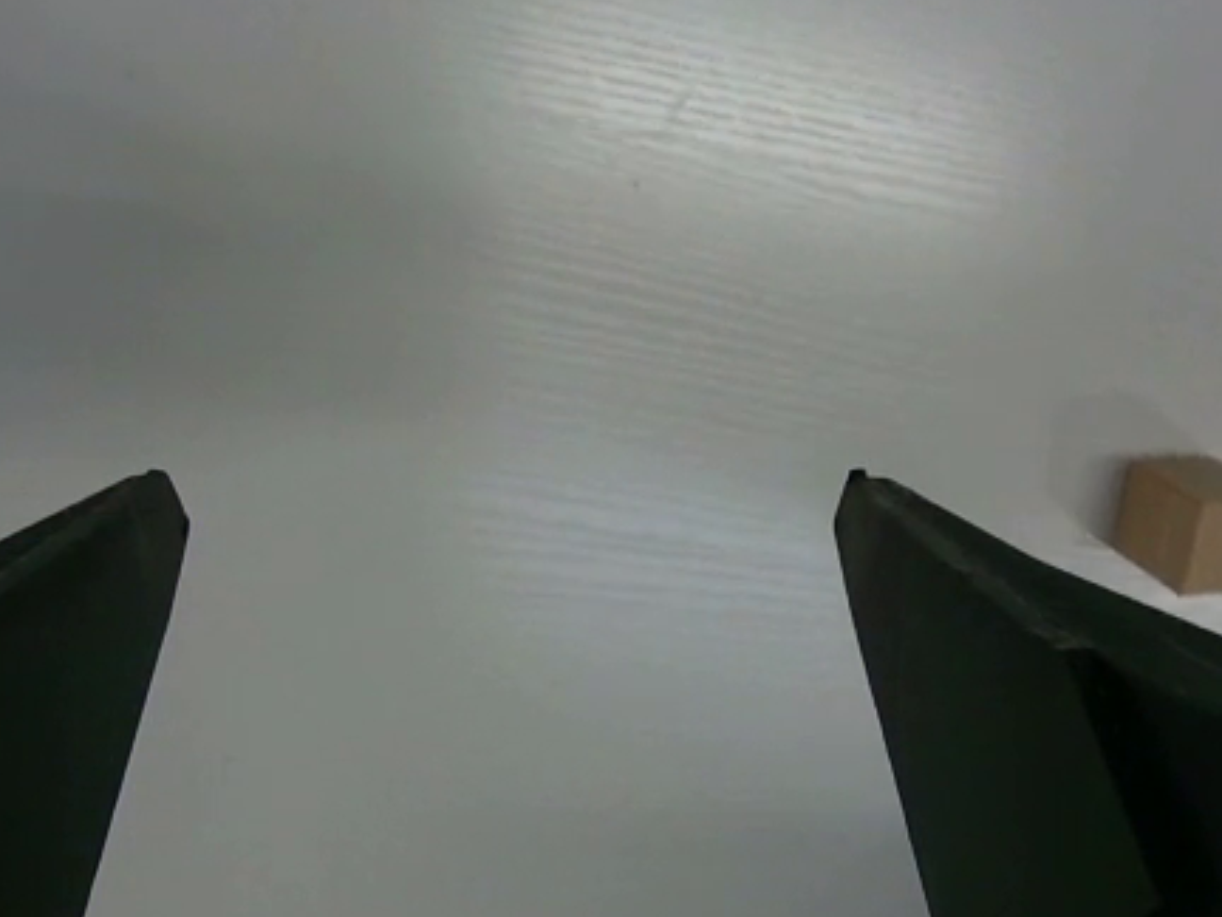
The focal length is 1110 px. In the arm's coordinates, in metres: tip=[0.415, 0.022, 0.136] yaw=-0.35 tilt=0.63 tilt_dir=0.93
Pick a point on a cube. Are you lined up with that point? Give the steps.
Cube: at (1200, 522)
Spot straight below the gripper: (416, 296)
Gap right in the picture ≈ 0.211 m
Gap up in the picture ≈ -0.069 m
Picture right, in the arm's axes = (cos(yaw), sin(yaw)) = (cos(-0.35), sin(-0.35)) = (0.939, -0.343)
Picture up, in the arm's axes = (-sin(yaw), cos(yaw)) = (0.343, 0.939)
Move = gap right * picture right + gap up * picture up = 0.211 * (0.939, -0.343) + (-0.069) * (0.343, 0.939) = (0.174, -0.137) m
Goal = tip + move = (0.415, 0.022) + (0.174, -0.137) = (0.589, -0.115) m
Distance to move = sqrt(0.174^2 + (-0.137)^2) = 0.221 m
Lined up (within 0.02 m)? 0.221 >= 0.02, so no
